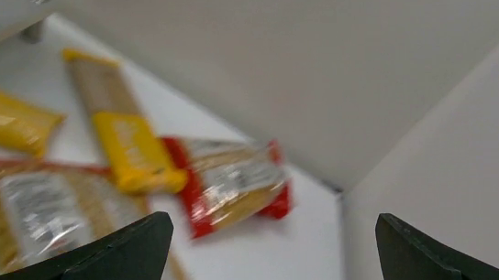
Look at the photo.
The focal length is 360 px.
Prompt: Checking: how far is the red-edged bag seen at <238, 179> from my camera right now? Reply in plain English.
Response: From the lens, the red-edged bag seen at <238, 179> is about 49.5 cm away.

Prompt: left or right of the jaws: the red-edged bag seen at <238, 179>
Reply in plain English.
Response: From the hand's current position, the red-edged bag seen at <238, 179> is to the left.

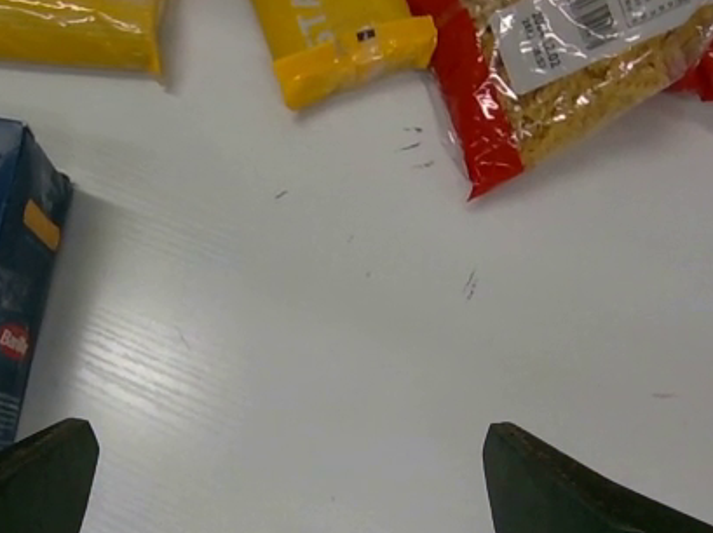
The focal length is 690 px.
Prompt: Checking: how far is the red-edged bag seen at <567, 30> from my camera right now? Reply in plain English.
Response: From the lens, the red-edged bag seen at <567, 30> is about 34.7 cm away.

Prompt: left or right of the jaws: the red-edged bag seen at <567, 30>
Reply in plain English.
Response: From the hand's current position, the red-edged bag seen at <567, 30> is to the right.

